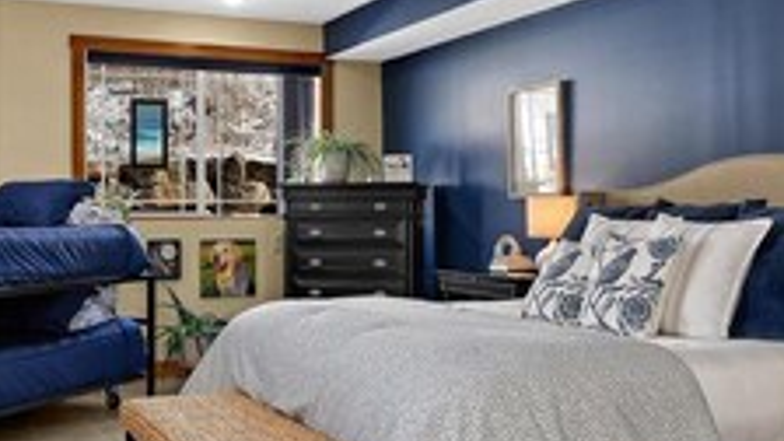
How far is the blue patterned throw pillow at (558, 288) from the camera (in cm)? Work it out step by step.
Edges: (567, 240), (545, 322)
Physical size: about 33.5 cm
Size in the image = sqrt((567 - 545)^2 + (322 - 240)^2) = 85 px
Focal length: about 1010 px
Depth = focal length * physical size / size in the image = 1010 * 33.5 / 85 = 398.1 cm
